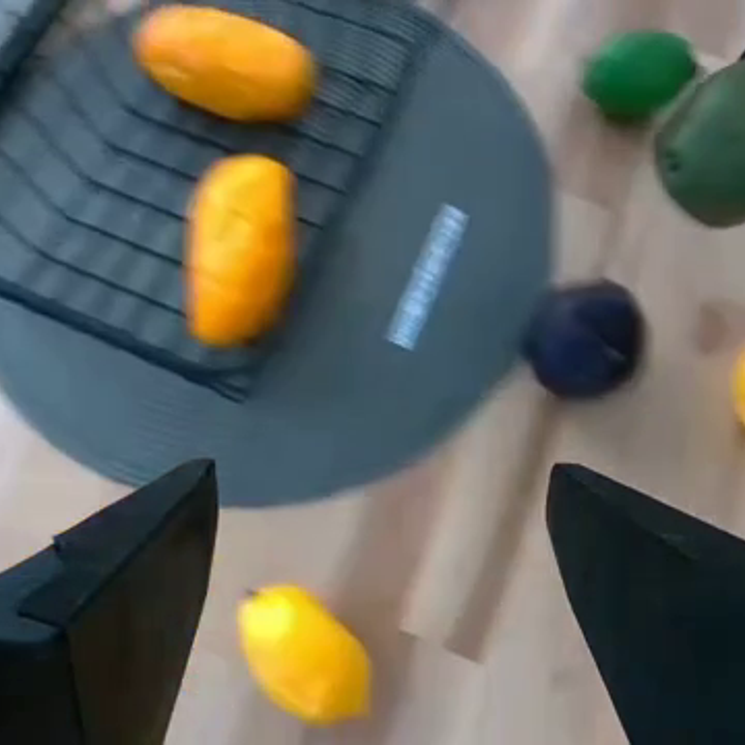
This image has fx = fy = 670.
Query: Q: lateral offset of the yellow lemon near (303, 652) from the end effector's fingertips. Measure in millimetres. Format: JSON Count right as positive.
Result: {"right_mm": -25}
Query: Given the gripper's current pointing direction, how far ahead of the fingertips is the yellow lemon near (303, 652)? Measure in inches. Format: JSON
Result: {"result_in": 5.5}
